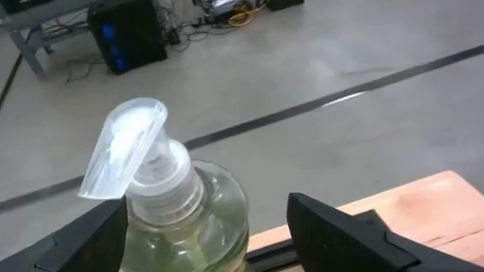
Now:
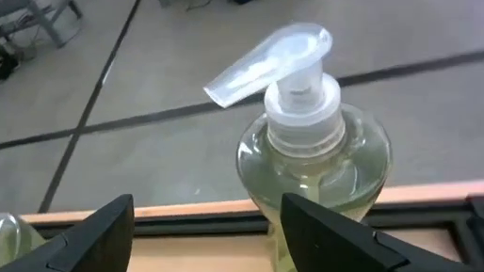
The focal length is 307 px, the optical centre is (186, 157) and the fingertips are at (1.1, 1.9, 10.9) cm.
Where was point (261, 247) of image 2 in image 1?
out of view
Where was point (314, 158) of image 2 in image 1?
[182, 221]
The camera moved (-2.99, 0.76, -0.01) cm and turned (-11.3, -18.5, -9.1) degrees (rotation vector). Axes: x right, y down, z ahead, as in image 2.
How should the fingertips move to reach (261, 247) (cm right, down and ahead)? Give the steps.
In image 1: out of view, so can't triangulate
Depth by eye ≈ 30.5 cm
Right of the camera = (x - centre x) * depth / focal length = (261 - 186) * 30.5 / 307 = 7.5 cm
Down from the camera = (y - centre y) * depth / focal length = (247 - 157) * 30.5 / 307 = 8.9 cm
Offset = (right, down, depth) - fingertips = (7.5, 8.9, 30.5) - (1.1, 1.9, 10.9) = (6.4, 7.0, 19.6) cm
Is that point where the fingertips would close? no
